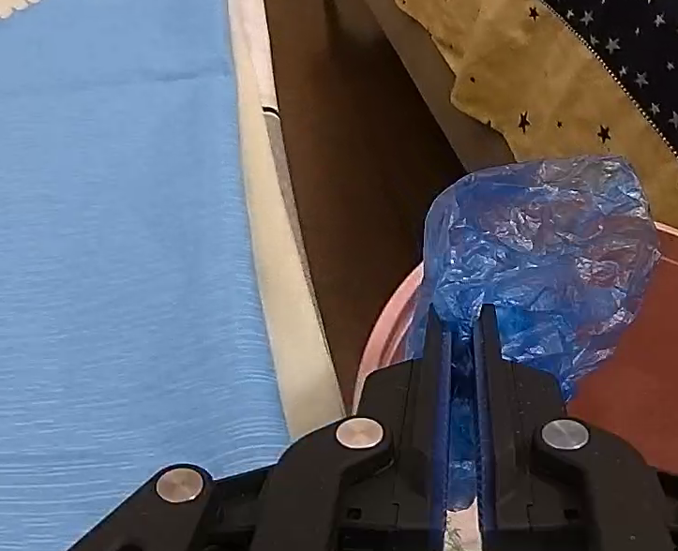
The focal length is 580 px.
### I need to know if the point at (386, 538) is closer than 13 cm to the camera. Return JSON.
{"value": true}

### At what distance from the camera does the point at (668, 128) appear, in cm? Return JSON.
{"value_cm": 30.0}

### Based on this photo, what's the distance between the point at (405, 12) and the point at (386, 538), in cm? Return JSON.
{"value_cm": 75.5}

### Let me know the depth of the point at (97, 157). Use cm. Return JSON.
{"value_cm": 25.9}

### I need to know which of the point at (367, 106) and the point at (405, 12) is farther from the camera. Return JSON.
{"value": "point at (367, 106)"}

